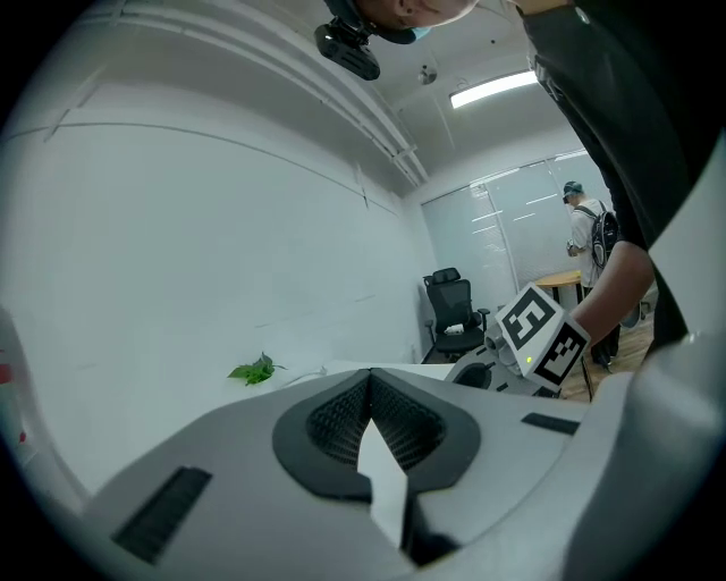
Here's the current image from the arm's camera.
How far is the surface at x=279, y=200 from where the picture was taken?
93.4 centimeters
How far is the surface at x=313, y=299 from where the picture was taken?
101.2 centimeters
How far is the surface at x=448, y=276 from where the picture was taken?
221.9 centimeters
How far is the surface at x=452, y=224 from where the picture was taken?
262.2 centimeters
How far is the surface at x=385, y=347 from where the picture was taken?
151.6 centimeters
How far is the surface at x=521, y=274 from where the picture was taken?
211.2 centimeters
